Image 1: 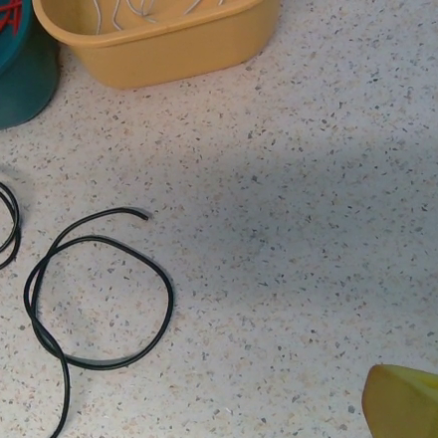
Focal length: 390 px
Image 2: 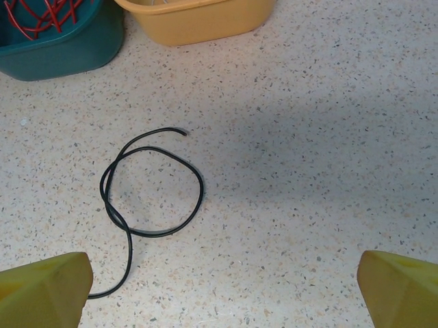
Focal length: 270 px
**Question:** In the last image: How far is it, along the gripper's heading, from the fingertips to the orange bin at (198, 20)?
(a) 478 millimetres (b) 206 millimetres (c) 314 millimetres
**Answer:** b

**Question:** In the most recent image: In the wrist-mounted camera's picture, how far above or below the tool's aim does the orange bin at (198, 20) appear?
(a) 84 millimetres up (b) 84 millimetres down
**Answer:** a

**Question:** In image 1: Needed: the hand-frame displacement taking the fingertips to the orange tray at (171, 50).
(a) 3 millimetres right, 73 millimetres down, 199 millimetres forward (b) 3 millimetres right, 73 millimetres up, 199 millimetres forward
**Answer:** b

